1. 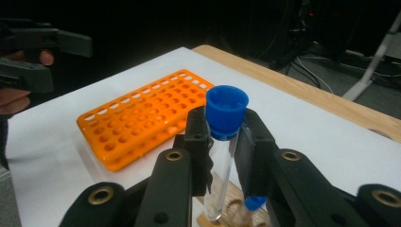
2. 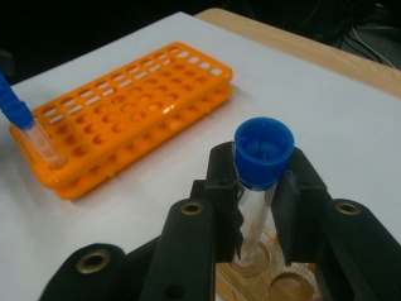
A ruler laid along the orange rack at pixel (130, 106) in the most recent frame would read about 237 millimeters.
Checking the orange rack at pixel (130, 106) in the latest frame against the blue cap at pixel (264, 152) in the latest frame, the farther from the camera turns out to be the orange rack.
